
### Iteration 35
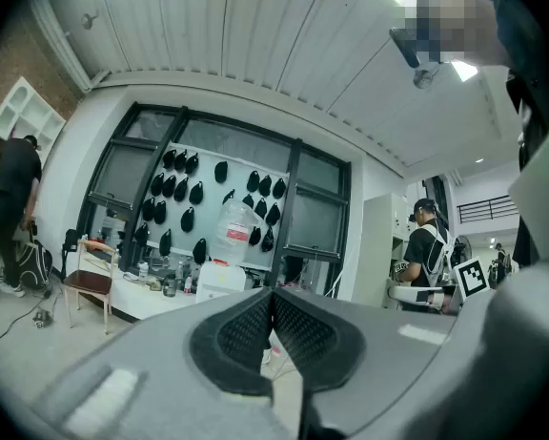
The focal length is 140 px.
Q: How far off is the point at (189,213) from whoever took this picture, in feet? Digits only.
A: 4.7
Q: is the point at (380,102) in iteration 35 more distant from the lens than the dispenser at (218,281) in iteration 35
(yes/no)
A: yes
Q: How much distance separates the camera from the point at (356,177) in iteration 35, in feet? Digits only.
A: 6.2

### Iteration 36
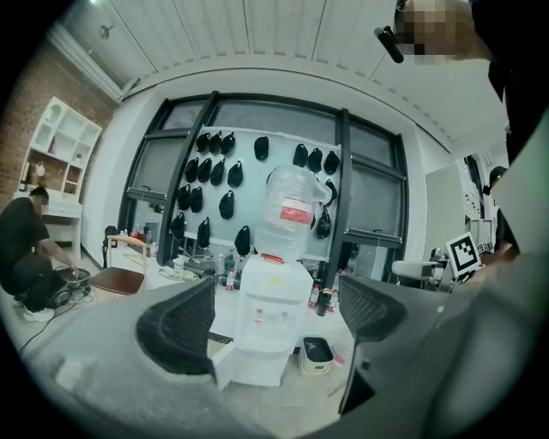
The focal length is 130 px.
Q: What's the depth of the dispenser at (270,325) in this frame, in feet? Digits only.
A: 1.6
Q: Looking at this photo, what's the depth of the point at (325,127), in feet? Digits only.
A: 4.3
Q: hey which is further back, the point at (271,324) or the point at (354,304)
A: point at (271,324)

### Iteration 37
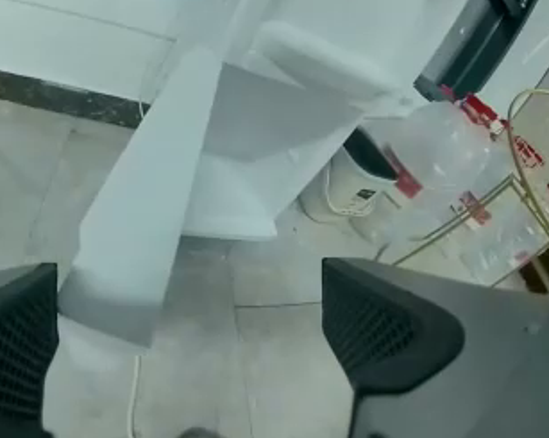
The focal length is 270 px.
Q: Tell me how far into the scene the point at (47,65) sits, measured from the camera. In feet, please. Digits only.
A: 1.3
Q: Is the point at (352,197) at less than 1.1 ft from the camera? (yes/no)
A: no
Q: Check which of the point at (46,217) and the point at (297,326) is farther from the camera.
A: point at (297,326)
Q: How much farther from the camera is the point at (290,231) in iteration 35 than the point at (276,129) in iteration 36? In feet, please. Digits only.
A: 1.3
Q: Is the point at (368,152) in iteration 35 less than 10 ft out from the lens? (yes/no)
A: yes
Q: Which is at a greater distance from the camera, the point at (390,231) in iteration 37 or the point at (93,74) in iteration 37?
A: point at (390,231) in iteration 37
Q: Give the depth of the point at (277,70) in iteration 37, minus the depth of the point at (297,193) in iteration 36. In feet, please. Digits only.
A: -0.9
